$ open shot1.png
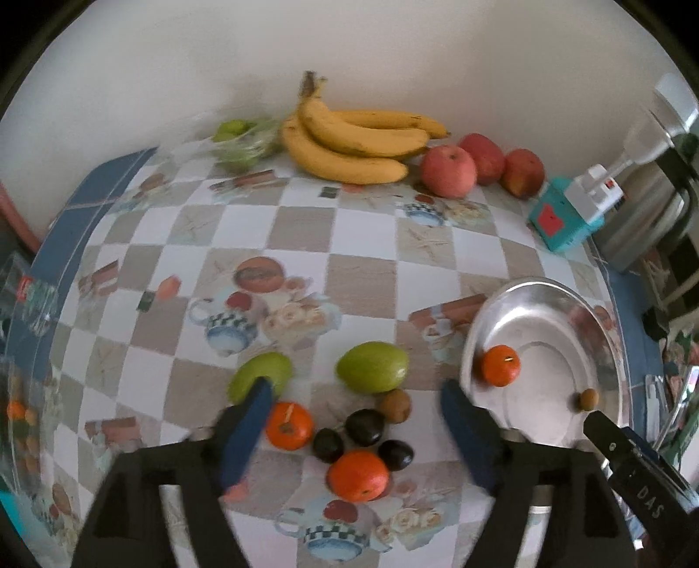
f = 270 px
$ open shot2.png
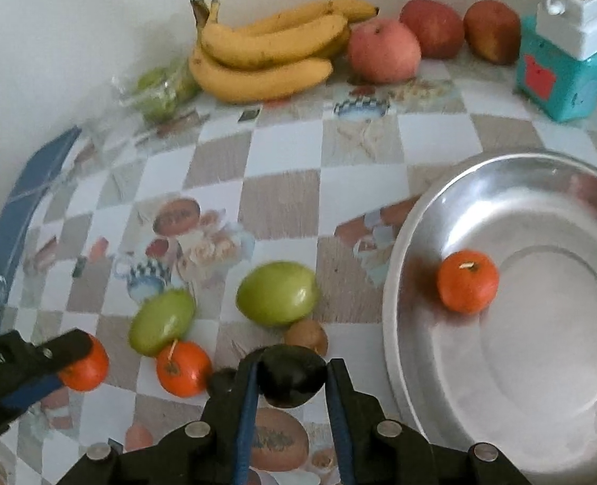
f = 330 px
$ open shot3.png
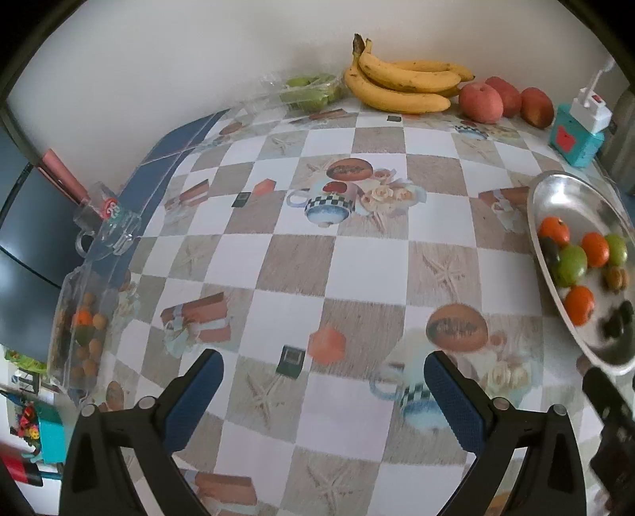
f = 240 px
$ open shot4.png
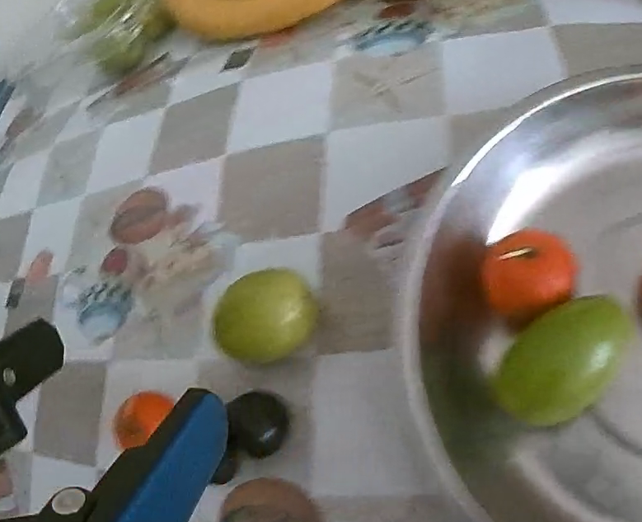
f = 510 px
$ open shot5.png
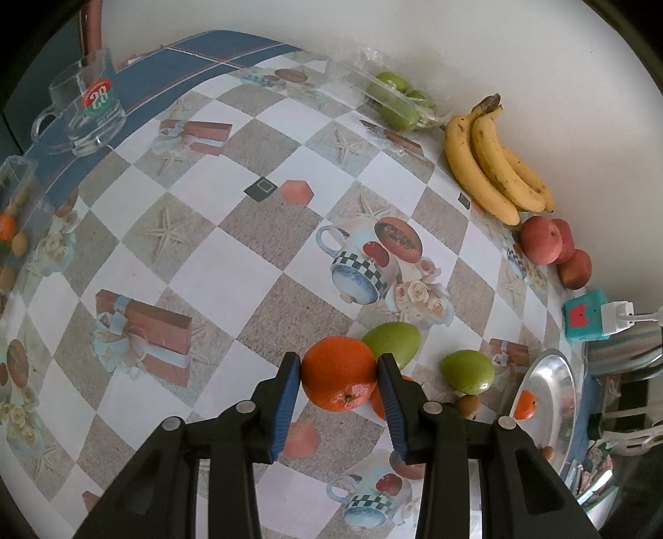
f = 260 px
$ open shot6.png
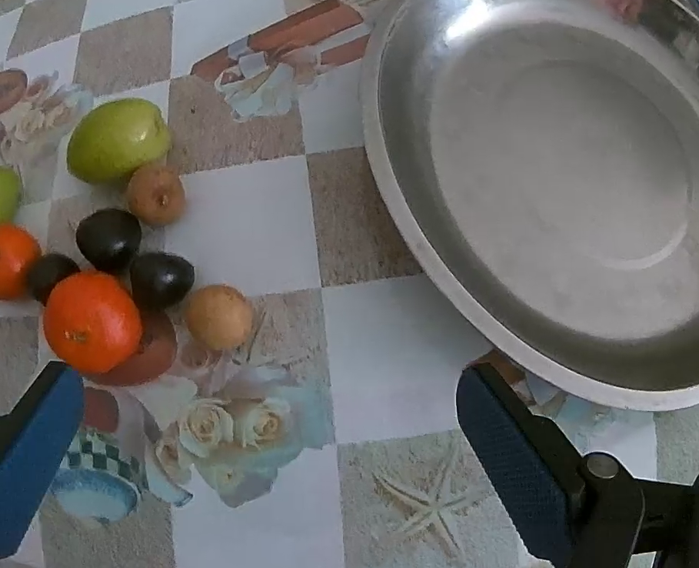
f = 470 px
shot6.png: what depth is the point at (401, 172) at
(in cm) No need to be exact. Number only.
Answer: 17
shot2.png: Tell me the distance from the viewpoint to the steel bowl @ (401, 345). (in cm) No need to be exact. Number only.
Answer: 15
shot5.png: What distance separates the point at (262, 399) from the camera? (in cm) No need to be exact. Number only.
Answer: 8
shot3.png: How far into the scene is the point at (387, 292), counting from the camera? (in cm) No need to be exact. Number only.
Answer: 19
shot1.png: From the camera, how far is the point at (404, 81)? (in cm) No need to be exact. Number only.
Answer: 28
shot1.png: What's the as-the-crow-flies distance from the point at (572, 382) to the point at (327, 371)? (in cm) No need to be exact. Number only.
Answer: 26
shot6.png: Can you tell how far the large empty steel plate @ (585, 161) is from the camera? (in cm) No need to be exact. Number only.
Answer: 19
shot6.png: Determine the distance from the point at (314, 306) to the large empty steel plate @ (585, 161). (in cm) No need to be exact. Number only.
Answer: 14
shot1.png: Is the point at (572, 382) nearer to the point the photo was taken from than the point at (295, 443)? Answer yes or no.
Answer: no
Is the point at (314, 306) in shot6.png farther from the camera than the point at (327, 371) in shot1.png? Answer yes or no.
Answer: no
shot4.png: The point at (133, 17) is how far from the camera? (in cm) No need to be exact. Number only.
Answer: 36
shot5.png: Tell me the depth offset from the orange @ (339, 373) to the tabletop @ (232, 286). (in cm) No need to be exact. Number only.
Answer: 6
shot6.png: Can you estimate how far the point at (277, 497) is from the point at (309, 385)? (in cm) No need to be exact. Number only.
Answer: 4
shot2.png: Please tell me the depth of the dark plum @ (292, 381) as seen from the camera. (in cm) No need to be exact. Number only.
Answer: 11
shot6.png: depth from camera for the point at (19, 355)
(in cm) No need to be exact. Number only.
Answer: 18
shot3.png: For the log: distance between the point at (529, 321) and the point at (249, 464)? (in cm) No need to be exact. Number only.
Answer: 26
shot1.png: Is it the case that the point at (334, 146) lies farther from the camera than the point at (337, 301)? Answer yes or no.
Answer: yes
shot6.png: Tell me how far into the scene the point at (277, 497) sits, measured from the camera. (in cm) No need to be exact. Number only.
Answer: 16
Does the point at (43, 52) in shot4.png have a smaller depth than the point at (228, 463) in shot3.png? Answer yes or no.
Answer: no
